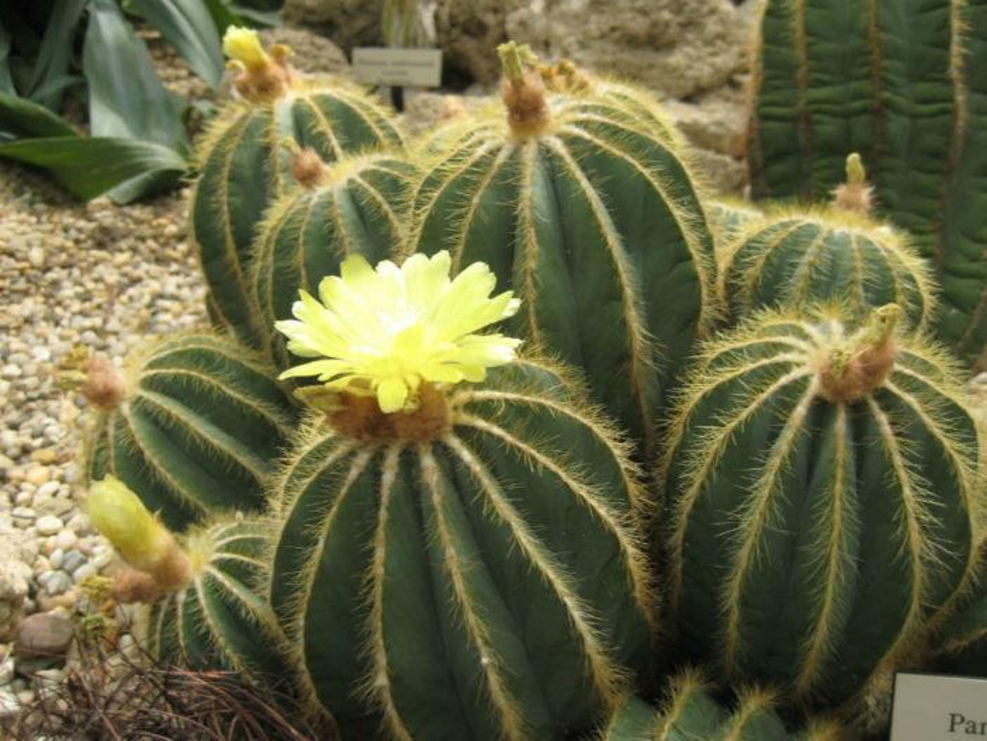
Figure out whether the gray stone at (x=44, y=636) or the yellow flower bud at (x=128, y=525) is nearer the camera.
yellow flower bud
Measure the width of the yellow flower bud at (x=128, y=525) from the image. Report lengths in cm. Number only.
1.3
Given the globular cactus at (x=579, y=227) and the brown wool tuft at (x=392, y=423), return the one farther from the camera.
globular cactus
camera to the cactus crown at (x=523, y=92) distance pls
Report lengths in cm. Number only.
44.1
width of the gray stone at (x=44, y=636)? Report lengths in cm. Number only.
2.2
